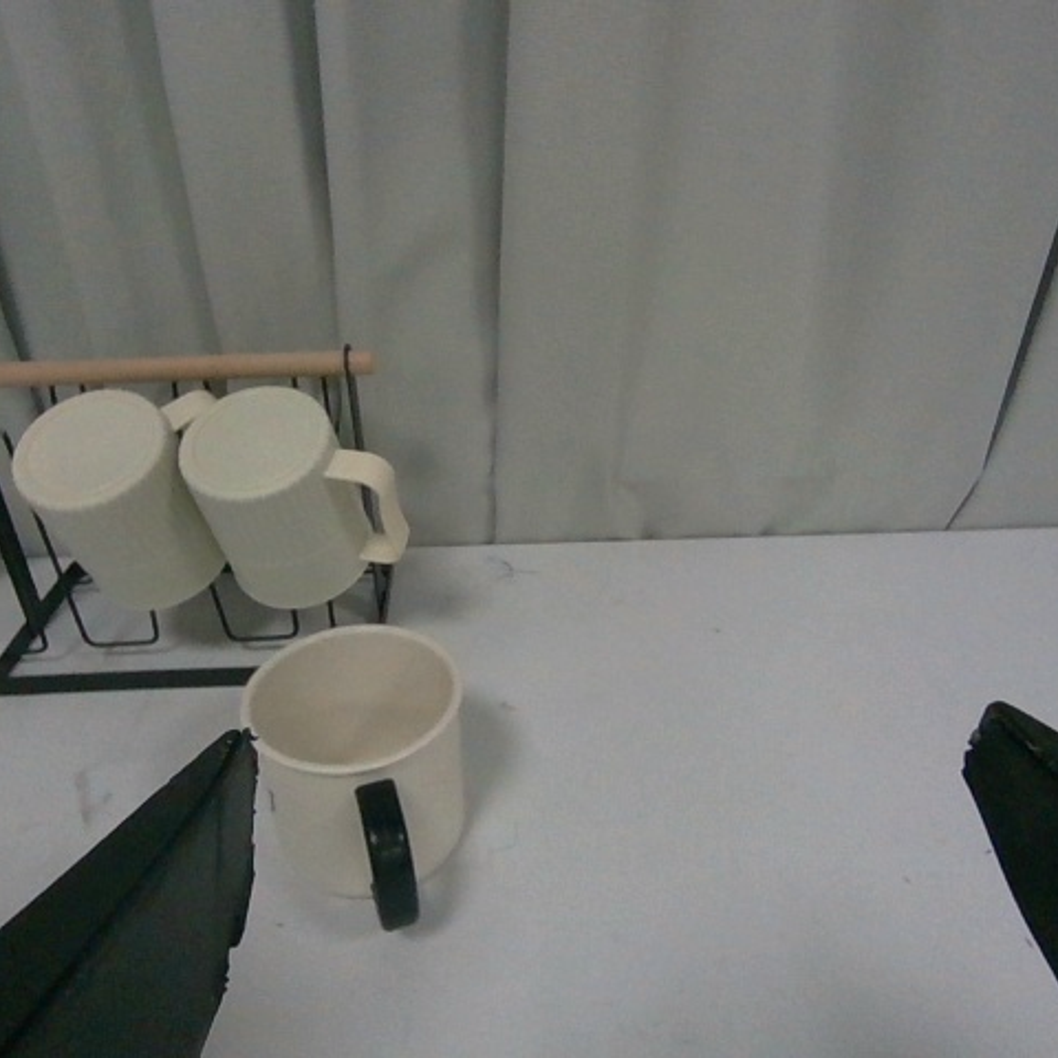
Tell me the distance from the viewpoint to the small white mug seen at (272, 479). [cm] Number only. 40.9
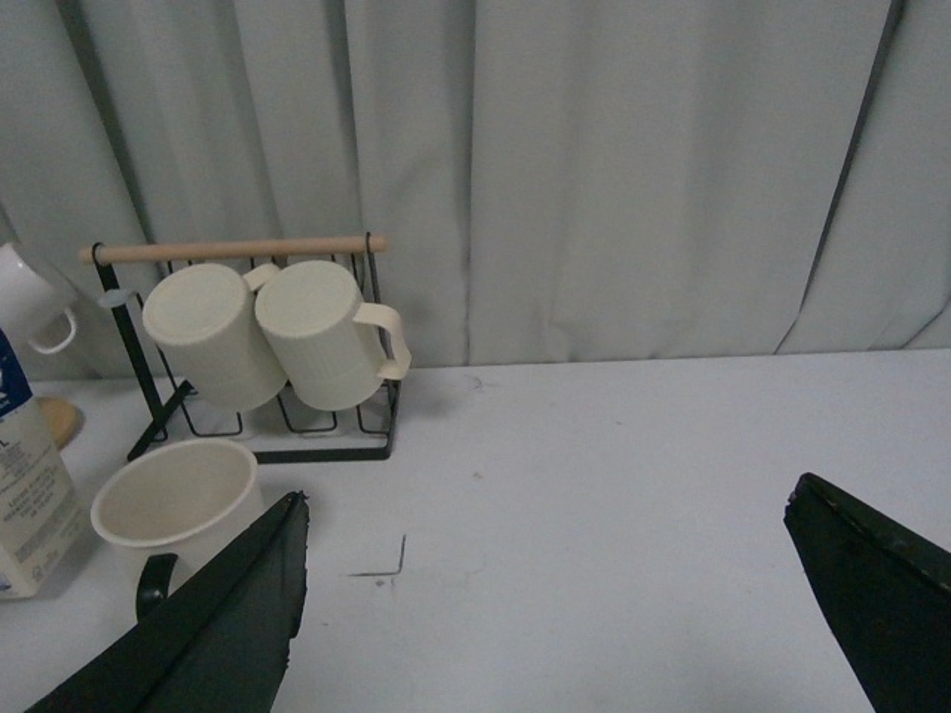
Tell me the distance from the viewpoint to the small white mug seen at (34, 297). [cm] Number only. 46.0
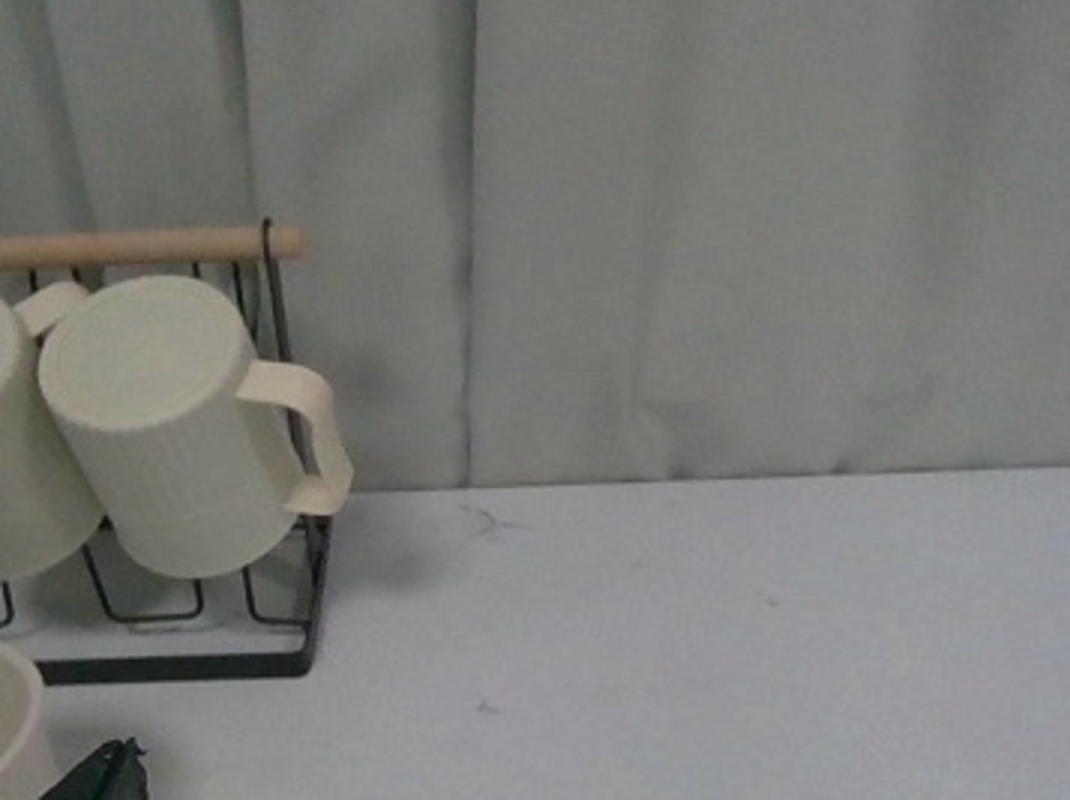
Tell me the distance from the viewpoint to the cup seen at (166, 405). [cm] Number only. 40.8
